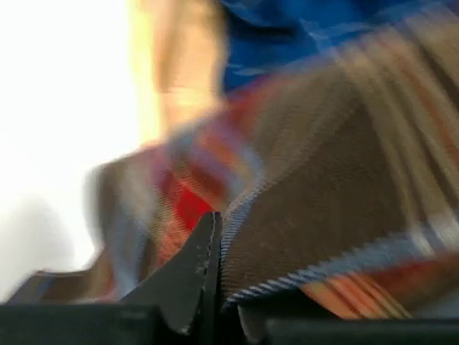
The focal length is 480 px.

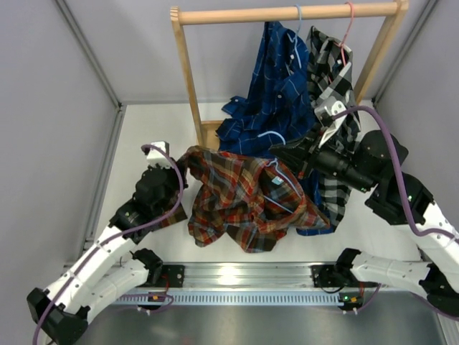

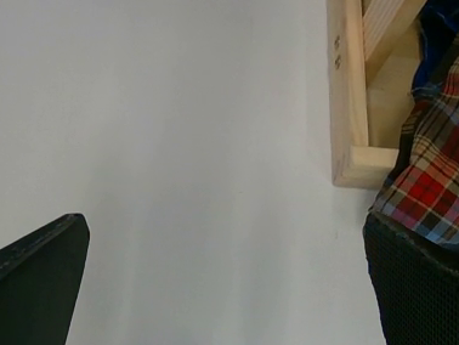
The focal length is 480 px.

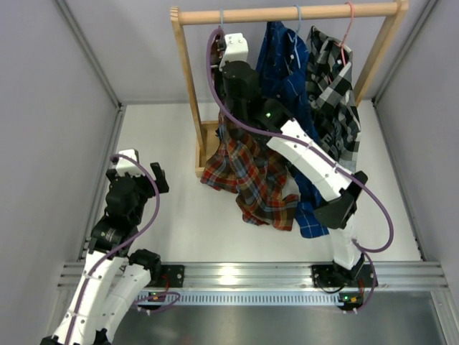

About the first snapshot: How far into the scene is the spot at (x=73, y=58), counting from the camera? Roughly 40.8 cm
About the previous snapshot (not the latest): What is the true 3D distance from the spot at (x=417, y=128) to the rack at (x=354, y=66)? Roughly 7.4 cm
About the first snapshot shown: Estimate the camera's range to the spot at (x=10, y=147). Roughly 36.5 cm
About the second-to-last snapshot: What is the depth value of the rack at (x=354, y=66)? Roughly 39.2 cm
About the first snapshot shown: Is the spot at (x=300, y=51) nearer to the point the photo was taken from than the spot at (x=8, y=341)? No
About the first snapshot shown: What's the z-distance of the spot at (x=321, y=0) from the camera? Roughly 44.5 cm
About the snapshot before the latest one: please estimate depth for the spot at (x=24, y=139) Roughly 40.0 cm
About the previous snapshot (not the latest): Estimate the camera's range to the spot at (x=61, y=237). Roughly 12.6 cm
